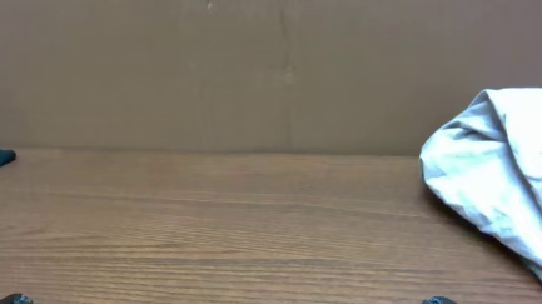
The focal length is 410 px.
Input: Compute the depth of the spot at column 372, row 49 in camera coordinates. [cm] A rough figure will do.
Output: 57 centimetres
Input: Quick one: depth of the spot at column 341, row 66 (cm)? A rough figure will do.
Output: 58 centimetres
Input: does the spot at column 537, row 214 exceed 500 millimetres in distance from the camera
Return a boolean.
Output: false
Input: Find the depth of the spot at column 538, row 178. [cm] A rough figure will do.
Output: 37 centimetres
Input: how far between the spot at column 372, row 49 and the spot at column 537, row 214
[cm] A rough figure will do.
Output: 29 centimetres
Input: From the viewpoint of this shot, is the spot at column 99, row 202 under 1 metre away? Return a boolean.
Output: true
